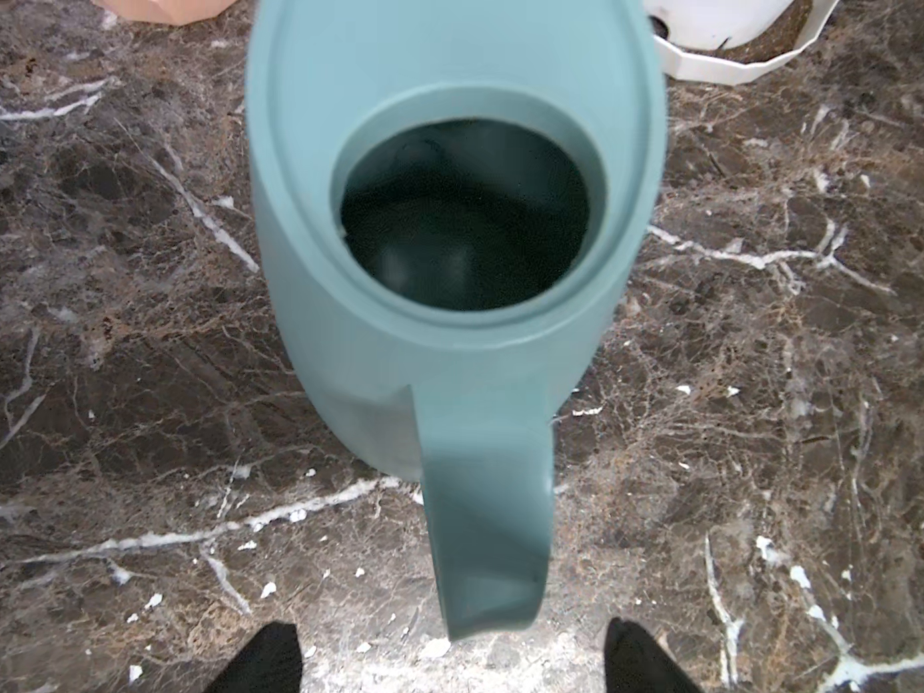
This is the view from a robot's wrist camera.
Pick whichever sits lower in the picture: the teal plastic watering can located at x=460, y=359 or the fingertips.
the fingertips

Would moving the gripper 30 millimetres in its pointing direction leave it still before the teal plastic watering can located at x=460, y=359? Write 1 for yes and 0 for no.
0

